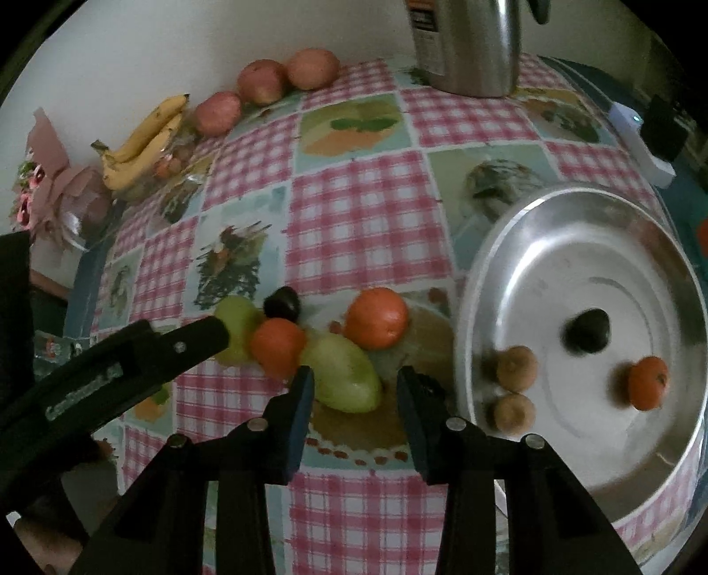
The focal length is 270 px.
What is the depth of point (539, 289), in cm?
14.7
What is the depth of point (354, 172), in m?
0.217
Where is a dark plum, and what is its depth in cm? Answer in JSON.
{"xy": [282, 303], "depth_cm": 17.6}
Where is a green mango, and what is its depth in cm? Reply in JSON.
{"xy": [344, 374], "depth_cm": 13.7}
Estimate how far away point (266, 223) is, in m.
0.229
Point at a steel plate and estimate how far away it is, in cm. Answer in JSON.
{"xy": [496, 248], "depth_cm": 13.5}
